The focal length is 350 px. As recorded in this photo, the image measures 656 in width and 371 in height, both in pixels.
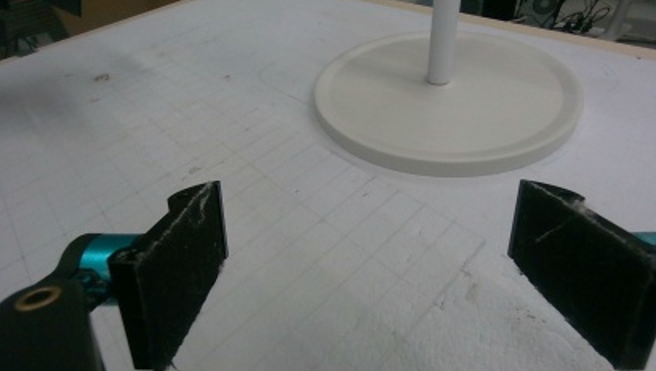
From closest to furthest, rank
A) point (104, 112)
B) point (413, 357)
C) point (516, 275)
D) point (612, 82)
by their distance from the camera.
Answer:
point (413, 357)
point (516, 275)
point (612, 82)
point (104, 112)

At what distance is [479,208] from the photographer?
0.20m

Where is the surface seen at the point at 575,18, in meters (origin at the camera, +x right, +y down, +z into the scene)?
(1.231, -0.834, 1.703)

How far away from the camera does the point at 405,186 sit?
0.724 ft

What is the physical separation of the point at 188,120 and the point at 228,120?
0.04 metres

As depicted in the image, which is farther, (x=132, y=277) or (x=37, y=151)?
(x=37, y=151)

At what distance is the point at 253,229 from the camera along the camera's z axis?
0.688ft

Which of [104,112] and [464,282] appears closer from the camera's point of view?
[464,282]

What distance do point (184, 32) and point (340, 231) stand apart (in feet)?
1.36

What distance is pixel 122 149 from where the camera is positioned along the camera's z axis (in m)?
0.29

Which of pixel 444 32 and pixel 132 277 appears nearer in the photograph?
pixel 132 277

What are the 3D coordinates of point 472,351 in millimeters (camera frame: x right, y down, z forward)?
(62, 71, 147)

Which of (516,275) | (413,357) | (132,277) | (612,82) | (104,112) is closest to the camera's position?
(132,277)

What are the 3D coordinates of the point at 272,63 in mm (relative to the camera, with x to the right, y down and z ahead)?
(-59, -131, 372)

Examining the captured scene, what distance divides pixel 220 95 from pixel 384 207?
0.690ft

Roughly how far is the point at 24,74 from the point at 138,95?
203 millimetres

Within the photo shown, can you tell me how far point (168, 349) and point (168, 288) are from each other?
0.01 metres

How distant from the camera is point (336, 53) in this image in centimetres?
37.1

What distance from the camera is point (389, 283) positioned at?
0.17 metres

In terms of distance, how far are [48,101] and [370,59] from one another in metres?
0.34

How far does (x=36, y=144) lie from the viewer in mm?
306

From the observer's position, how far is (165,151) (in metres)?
0.28

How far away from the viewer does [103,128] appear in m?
0.31
